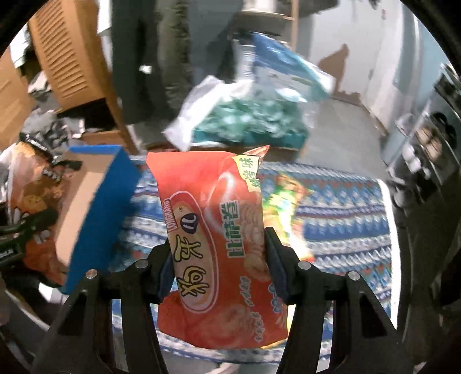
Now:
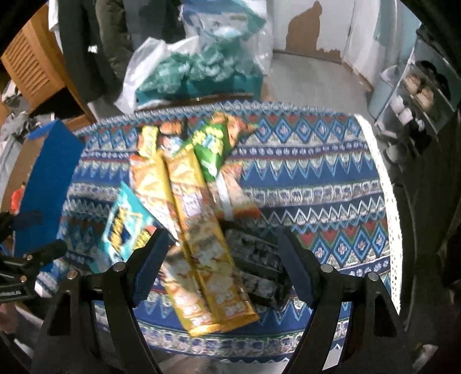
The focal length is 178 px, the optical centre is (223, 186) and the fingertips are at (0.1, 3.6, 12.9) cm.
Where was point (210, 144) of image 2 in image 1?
[284, 206]
